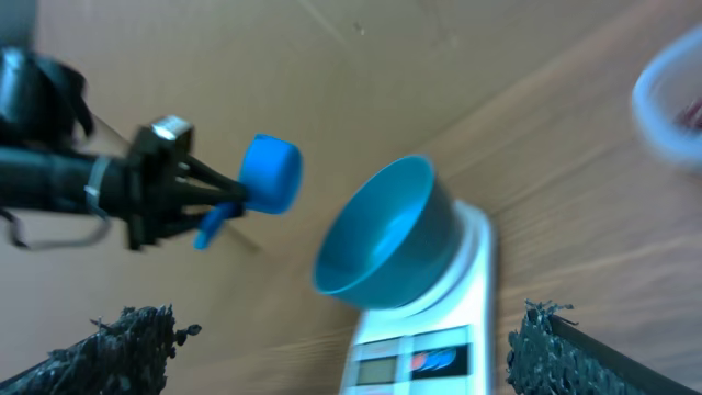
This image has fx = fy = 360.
required lateral move for the scale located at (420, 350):
right
the scale ahead of fingertips along the approach axis (inches):
5.9
the scale vertical alignment error from the gripper's centerline, hand camera (inches; count up as positive):
-6.9
